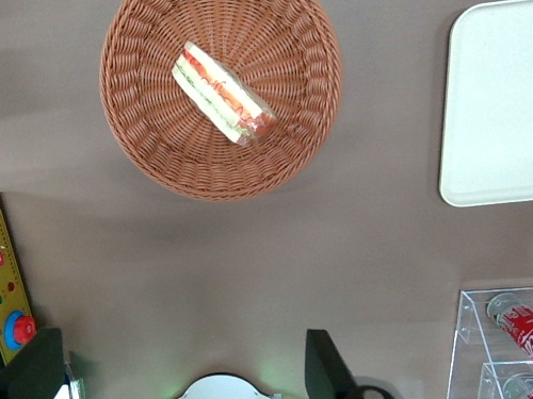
[request] Which is shorter in length in real life, the round reddish-brown wicker basket near (141, 123) or the sandwich?
[a] the sandwich [b] the round reddish-brown wicker basket
[reply] a
[request] Measured against the round reddish-brown wicker basket near (141, 123), does the sandwich sit left or right in the frame?
[a] right [b] left
[reply] a
[request] Hey, the place where the round reddish-brown wicker basket near (141, 123) is: how would the flat cream tray near (504, 102) have to move to get there, in the camera's left/right, up/down and forward/back?
[a] right by 48.1 centimetres, up by 2.7 centimetres, forward by 1.2 centimetres [b] left by 48.1 centimetres, up by 2.7 centimetres, forward by 1.2 centimetres [c] left by 48.1 centimetres, down by 2.7 centimetres, forward by 1.2 centimetres [d] right by 48.1 centimetres, down by 2.7 centimetres, forward by 1.2 centimetres
[reply] c
